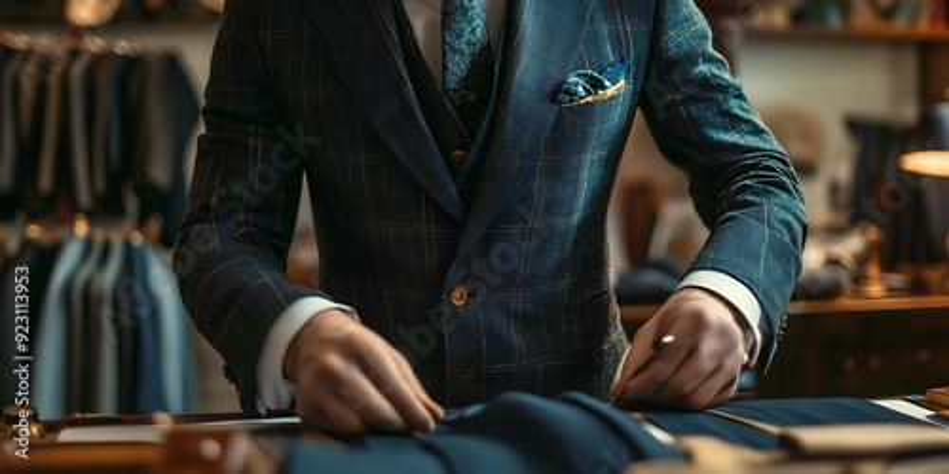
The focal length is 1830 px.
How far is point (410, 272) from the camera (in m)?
2.223
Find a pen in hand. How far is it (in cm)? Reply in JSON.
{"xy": [646, 363], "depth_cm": 190.1}
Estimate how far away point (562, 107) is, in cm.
219.2
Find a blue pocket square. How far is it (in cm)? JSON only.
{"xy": [593, 84], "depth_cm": 221.2}
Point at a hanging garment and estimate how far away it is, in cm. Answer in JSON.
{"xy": [55, 332], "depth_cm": 438.0}
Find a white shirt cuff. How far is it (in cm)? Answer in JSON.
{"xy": [278, 351], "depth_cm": 188.3}
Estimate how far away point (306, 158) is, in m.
2.270
